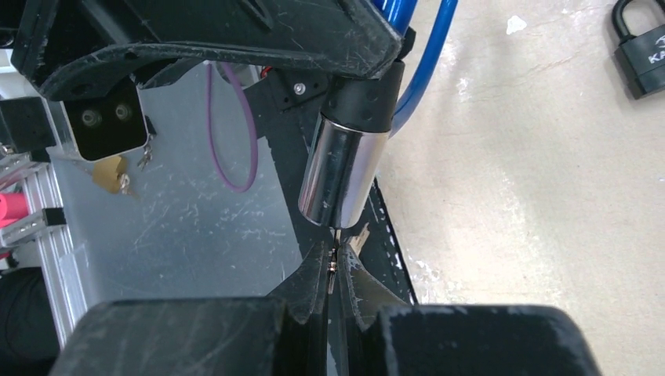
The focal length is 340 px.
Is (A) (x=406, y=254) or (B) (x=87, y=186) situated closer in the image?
(A) (x=406, y=254)

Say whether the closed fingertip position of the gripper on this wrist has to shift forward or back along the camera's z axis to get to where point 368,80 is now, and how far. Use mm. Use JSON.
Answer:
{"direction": "back", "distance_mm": 53}

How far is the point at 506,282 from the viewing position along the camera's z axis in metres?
0.34

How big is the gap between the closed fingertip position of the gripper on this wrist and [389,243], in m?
0.23

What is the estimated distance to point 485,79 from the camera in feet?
1.11

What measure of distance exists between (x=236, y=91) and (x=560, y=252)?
40.0 cm

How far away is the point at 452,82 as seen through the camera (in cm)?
34.8

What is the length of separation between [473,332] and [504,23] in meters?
0.38

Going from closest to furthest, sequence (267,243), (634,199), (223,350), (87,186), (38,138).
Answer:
(223,350), (38,138), (634,199), (267,243), (87,186)

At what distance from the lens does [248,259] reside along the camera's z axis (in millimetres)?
430

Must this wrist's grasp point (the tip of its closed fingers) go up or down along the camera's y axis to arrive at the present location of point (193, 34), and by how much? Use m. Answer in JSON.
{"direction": "up", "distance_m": 0.075}

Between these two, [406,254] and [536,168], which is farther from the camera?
[406,254]

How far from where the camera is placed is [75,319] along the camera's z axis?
0.55 meters

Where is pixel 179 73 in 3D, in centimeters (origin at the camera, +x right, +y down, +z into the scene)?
(-7.2, -5.4, 15.3)

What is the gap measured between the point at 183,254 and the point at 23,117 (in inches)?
13.73

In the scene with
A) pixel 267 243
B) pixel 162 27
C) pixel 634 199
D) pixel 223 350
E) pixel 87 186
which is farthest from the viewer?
pixel 87 186

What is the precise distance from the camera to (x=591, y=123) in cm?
30.8

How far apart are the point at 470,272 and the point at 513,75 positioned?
0.658 ft

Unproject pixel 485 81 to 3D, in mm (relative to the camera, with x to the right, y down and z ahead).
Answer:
(147, -111, 338)

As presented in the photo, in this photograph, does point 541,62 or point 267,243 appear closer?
point 541,62

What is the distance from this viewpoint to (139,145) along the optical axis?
0.18 m

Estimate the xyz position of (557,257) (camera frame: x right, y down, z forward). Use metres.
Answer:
(0.207, 0.062, 0.320)

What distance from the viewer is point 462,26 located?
0.34 meters

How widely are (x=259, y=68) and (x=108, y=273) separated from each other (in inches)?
15.40

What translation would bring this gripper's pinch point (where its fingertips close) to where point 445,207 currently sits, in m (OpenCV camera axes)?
(0.112, -0.010, 0.206)

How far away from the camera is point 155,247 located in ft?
1.58

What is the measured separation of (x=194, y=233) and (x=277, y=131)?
182mm
